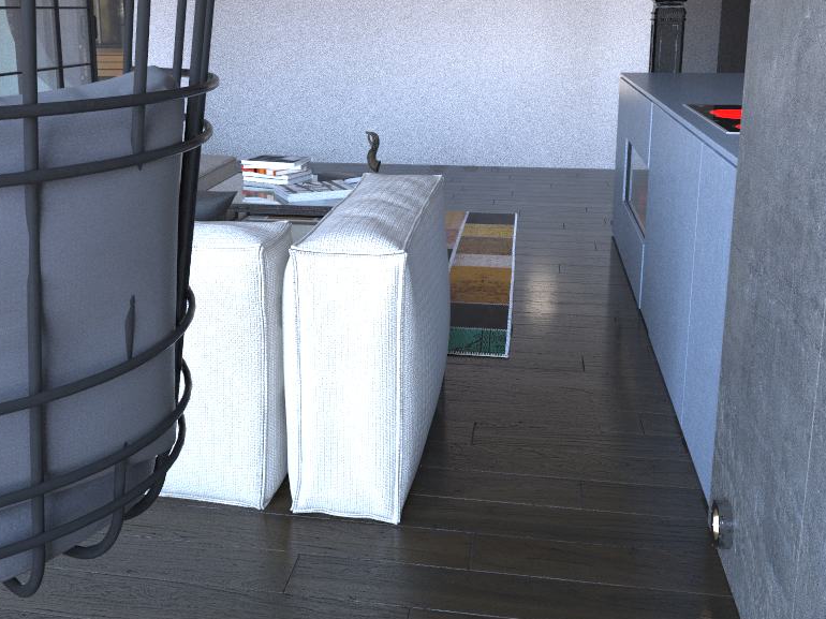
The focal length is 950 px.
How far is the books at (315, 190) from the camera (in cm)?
398.2
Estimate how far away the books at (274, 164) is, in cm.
433.3
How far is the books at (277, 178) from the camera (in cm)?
434.9
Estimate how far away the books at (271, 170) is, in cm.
432.1
